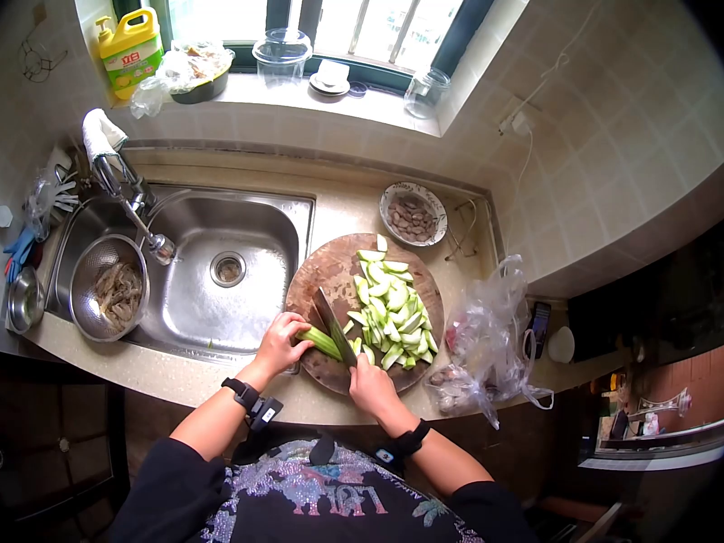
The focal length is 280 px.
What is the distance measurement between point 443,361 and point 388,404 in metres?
0.256

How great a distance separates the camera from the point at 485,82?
39.9cm

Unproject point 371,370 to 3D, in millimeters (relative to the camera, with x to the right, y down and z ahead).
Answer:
(16, 162, 438)

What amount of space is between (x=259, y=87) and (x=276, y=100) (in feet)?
0.210

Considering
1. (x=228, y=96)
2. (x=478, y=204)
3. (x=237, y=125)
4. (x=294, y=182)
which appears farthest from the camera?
(x=478, y=204)

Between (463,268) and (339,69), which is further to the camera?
(463,268)

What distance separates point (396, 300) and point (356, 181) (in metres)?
0.326

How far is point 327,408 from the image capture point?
0.518 metres

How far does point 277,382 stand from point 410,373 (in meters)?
0.269

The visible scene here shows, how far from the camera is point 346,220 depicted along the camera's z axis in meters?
0.663

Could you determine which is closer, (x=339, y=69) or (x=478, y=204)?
(x=339, y=69)

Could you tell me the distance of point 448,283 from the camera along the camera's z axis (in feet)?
2.247

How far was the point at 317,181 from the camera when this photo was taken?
667mm

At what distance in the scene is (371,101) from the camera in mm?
540

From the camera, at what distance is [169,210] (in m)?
0.580

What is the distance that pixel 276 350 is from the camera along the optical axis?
43.2 cm

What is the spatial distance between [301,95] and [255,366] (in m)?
0.544

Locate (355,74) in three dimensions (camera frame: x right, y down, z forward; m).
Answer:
(-0.008, -0.447, 0.519)

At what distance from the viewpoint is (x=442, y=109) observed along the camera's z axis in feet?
1.765

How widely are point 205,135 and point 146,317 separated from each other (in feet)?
1.579

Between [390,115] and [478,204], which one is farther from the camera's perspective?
[478,204]

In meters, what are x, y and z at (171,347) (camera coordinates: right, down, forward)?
(-0.419, 0.175, 0.496)

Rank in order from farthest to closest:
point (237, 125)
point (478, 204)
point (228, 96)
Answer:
point (478, 204) > point (237, 125) > point (228, 96)
